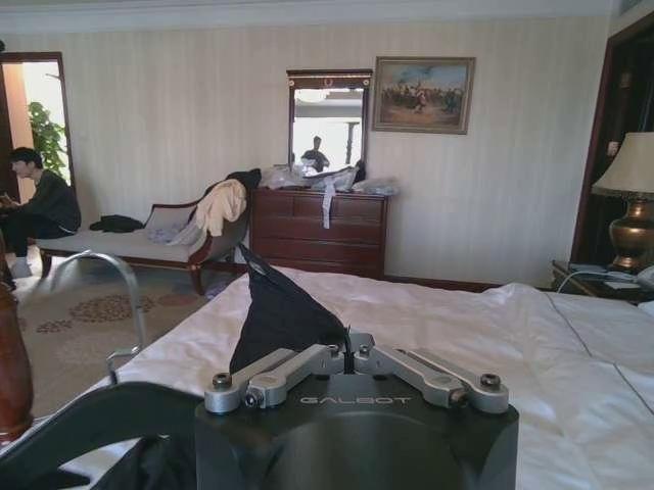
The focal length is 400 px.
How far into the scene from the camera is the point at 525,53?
3.205 metres

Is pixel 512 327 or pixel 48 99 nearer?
pixel 512 327

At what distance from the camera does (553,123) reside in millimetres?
3268

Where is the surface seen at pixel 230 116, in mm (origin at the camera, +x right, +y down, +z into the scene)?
(-873, -1248, 3797)

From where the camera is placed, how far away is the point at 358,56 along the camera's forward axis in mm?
3463

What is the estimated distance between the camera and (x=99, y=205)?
4.278 metres

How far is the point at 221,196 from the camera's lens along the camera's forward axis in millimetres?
3149

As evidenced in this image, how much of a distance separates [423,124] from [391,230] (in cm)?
97.5

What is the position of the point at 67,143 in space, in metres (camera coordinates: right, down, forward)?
(-2.686, -1.106, 4.189)

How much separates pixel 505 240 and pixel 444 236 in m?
0.528

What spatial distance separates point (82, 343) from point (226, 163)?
2.094 m

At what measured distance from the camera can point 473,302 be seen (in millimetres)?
1655

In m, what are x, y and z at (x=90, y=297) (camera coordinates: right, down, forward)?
(-1.883, 0.405, 3.229)

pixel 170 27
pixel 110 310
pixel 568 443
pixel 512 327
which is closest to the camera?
pixel 568 443

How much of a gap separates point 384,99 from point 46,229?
10.507ft

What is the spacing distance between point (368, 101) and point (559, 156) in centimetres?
166.7

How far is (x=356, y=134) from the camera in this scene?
3.554m

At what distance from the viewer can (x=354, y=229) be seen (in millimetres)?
3284

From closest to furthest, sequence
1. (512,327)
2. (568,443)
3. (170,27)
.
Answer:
(568,443)
(512,327)
(170,27)

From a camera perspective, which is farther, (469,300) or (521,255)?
(521,255)

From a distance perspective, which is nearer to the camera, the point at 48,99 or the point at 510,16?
the point at 510,16

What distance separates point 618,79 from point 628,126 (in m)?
0.363

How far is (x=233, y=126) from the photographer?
149.92 inches
